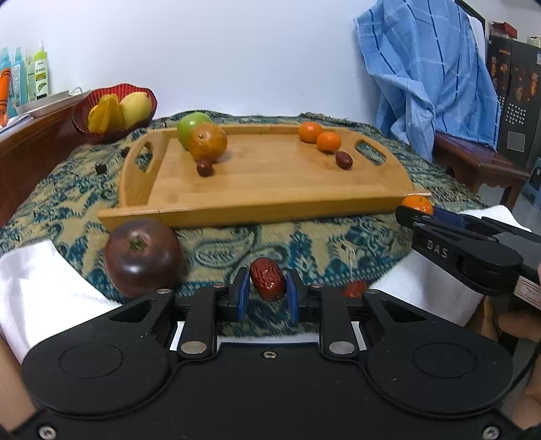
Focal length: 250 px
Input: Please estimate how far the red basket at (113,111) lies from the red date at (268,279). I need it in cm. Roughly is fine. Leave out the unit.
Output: 50
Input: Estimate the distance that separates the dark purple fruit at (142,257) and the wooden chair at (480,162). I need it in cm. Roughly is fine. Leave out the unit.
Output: 78
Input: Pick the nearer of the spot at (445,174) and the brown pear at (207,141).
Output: brown pear at (207,141)
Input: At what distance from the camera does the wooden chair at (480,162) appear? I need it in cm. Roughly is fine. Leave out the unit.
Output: 51
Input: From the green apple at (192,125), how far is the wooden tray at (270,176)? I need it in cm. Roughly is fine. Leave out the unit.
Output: 14
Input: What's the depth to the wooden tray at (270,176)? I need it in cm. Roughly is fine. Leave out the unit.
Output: 31
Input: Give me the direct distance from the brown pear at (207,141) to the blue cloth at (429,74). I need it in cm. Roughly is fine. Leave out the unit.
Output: 81
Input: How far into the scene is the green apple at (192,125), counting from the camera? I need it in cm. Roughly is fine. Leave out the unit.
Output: 34
